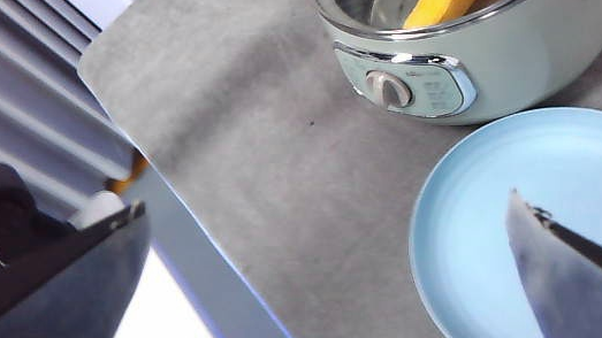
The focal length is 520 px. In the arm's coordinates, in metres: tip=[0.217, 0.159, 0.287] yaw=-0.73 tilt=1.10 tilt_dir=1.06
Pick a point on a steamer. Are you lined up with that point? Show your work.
Steamer: at (541, 60)
Going straight down, the gripper lands: below the image
Offset right in the image: about 0.085 m
Offset up in the image: about 0.208 m
Image right, in the arm's axes = (cos(yaw), sin(yaw)) = (cos(-0.73), sin(-0.73)) = (0.745, -0.667)
Image up, in the arm's axes = (-sin(yaw), cos(yaw)) = (0.667, 0.745)
Move = offset right * image right + offset up * image up = 0.085 * (0.745, -0.667) + 0.208 * (0.667, 0.745) = (0.202, 0.098) m
Target = tip + move = (0.217, 0.159) + (0.202, 0.098) = (0.419, 0.257) m
Distance to move = sqrt(0.202^2 + 0.098^2) = 0.225 m
Lined up (within 0.02 m)? 0.225 >= 0.02, so no
